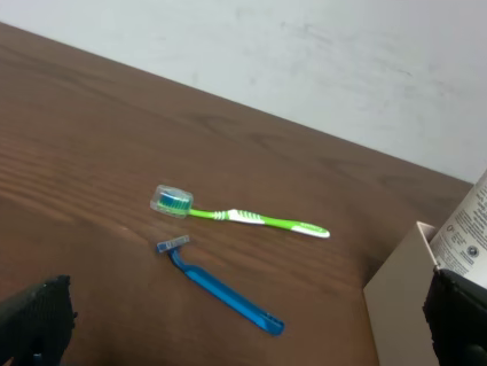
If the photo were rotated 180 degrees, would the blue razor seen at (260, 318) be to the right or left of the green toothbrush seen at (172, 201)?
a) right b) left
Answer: b
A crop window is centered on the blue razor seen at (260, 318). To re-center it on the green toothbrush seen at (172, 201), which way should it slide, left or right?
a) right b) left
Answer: b
